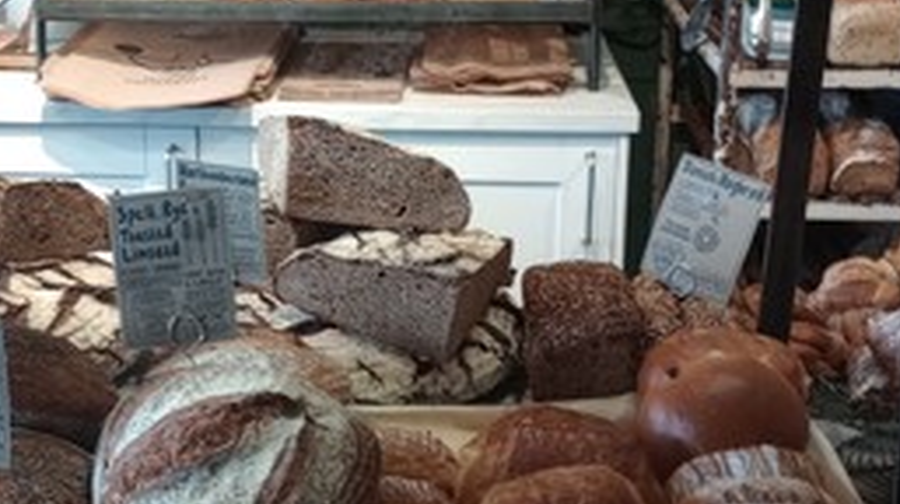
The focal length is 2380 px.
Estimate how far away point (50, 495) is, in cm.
166.4
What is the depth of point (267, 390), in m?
1.650
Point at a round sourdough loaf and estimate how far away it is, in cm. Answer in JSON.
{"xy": [225, 484], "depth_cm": 160.5}
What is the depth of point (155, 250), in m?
1.740
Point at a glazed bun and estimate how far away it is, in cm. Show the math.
Position in the image: (716, 407)
Endpoints: (635, 418), (803, 400)
Span in pixels = sqrt((803 - 635)**2 + (418 - 400)**2) = 169 px
Actual span ~ 12.8 cm
Distance = focal length * actual span / span in pixels = 2380 * 12.8 / 169 = 180.3 cm
